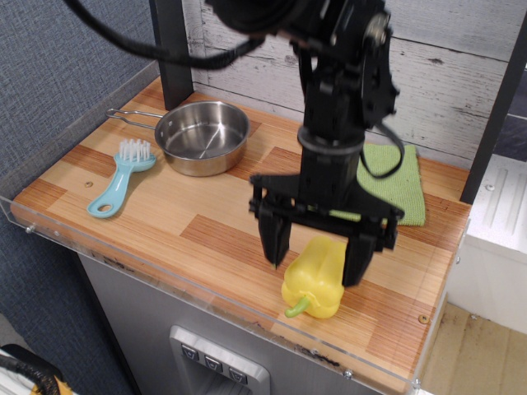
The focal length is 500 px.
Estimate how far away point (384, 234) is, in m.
0.32
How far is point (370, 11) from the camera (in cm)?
24.0
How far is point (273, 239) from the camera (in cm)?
34.6
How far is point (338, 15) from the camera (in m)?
0.23
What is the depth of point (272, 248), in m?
0.35
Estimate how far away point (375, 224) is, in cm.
32.1
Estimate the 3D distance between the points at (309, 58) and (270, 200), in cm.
10.0
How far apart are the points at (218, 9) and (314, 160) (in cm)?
12.4
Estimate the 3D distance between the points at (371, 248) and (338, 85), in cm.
10.7
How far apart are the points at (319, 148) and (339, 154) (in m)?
0.01
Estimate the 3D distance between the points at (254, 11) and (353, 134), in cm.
12.1
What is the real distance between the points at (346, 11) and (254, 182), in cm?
14.0
